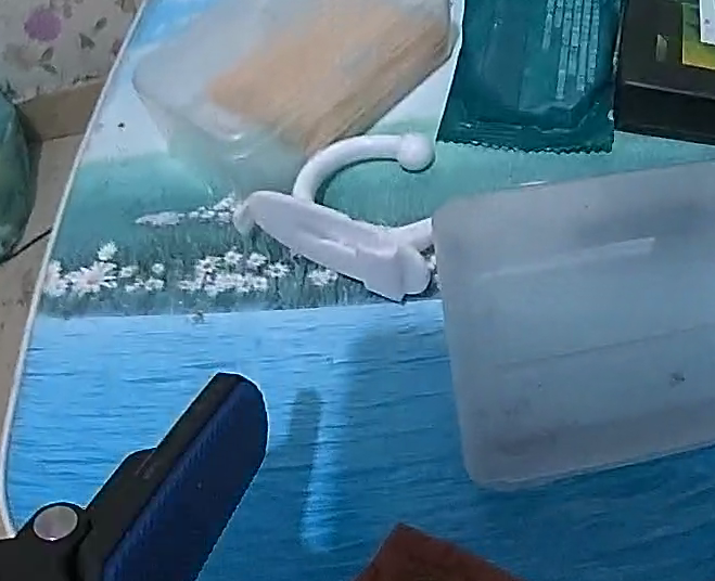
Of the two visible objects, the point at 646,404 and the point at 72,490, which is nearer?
the point at 646,404

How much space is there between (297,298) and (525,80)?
9.0cm

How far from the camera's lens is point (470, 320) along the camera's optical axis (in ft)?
0.421

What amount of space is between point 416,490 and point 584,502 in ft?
0.119

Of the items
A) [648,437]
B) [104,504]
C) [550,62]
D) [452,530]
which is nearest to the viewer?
[104,504]

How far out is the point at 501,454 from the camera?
116mm

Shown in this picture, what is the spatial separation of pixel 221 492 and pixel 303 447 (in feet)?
0.168

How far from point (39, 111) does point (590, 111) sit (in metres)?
1.069

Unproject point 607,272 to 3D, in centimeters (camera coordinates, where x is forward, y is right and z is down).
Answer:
(12.7, 5.0, -0.3)

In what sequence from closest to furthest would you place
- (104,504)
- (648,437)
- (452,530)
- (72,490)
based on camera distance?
(104,504), (648,437), (452,530), (72,490)

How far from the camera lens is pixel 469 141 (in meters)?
0.188

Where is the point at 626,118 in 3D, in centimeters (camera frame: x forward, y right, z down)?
(17.1, 7.5, -4.8)

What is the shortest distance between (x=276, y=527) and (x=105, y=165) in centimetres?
13.5

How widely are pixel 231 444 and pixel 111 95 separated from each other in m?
0.177

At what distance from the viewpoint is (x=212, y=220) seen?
0.632 feet

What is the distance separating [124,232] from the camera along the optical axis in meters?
0.198

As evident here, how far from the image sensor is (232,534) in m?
0.145

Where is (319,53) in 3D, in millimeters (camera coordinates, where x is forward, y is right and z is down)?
(203, -14, -74)

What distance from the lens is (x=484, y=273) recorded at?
13.3cm

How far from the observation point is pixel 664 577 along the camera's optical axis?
0.119 m

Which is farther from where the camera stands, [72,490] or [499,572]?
[72,490]

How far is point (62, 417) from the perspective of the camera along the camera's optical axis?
170 millimetres

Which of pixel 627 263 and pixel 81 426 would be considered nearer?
pixel 627 263
